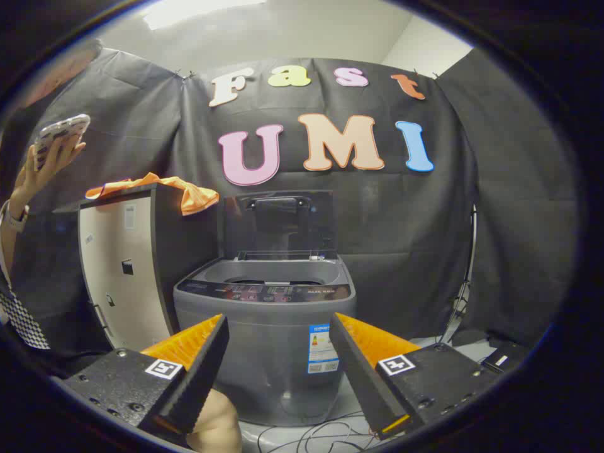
What's the spatial distance between the tall cabinet @ (126, 276) and point (134, 209)?
16 centimeters
In this picture, how far from the camera is point (252, 118)?
79 centimeters
How far from the camera would you say point (392, 199) is?
77 centimeters
Please compute the straight-line distance between point (193, 98) and point (252, 118).
41 centimeters
Any idea how far point (413, 209) is from point (348, 233)?
31 centimeters
